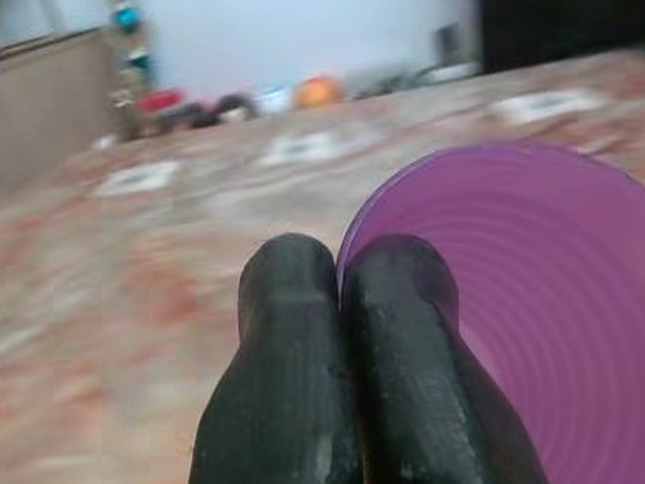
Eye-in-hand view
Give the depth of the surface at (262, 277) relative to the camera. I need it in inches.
I'd estimate 3.6 in.
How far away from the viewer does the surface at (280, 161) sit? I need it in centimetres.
71.1 cm from the camera.
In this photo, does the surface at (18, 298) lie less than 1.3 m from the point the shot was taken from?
yep
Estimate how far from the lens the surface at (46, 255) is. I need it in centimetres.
It's roughly 58.8 cm from the lens.
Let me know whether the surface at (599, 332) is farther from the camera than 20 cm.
nope
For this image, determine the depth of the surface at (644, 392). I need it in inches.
The depth is 4.7 in.
